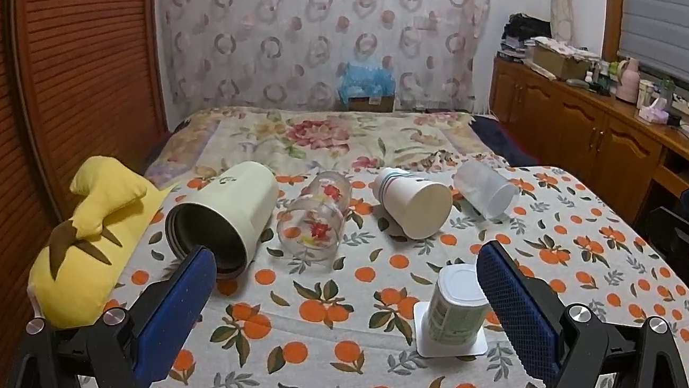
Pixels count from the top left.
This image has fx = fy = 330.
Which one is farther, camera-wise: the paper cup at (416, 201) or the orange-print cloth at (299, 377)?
paper cup
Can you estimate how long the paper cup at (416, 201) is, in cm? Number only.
10
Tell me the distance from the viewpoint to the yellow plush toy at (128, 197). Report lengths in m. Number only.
0.52
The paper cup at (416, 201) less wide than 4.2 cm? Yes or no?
no
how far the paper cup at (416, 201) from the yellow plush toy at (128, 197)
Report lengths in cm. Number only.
52
